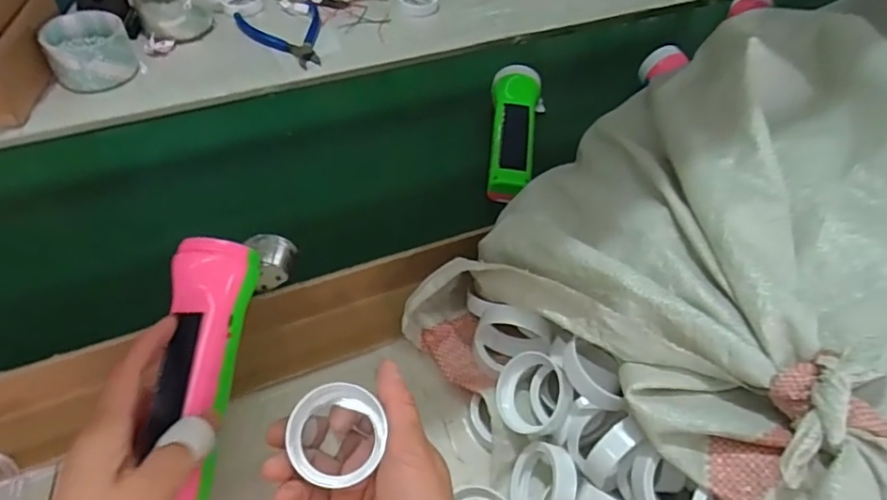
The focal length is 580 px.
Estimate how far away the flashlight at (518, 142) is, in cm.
60.0
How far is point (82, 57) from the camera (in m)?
0.611
